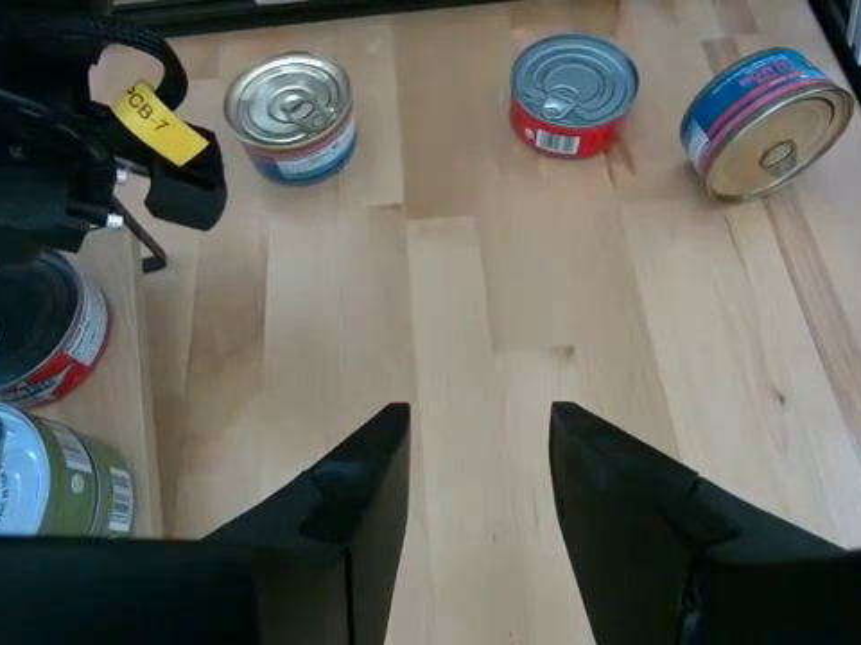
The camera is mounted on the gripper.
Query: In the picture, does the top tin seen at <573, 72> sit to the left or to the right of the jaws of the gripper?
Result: right
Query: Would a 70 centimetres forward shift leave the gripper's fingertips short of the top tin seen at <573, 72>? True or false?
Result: False.
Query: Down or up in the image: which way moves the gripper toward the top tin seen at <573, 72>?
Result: up
